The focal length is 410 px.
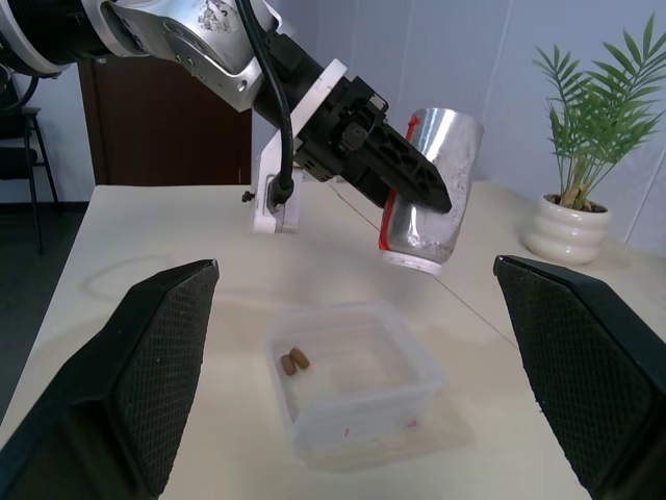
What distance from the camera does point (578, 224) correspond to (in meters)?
0.559

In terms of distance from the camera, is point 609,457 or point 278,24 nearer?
point 609,457

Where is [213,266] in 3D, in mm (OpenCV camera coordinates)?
(-29, 5, 102)

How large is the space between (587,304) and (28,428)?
0.087m

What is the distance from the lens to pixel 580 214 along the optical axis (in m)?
0.556

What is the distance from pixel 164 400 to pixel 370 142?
0.189 metres

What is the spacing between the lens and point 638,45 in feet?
2.068

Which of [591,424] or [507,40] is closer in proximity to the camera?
[591,424]

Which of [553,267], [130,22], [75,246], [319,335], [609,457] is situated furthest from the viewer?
[75,246]

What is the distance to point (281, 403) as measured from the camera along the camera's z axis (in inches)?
11.15

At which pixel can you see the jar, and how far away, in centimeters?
(427,231), 26.1 centimeters

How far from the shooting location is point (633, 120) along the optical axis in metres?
0.523

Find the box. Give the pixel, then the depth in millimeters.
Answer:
(359,392), 304 millimeters

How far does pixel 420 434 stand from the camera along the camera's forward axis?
10.85 inches

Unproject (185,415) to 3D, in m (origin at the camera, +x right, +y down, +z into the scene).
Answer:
(-0.028, 0.033, 0.079)

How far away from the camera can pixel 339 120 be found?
0.233m

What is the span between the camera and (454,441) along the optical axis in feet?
0.900

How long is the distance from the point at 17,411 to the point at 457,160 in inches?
12.99

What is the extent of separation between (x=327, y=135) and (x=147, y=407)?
0.648 feet
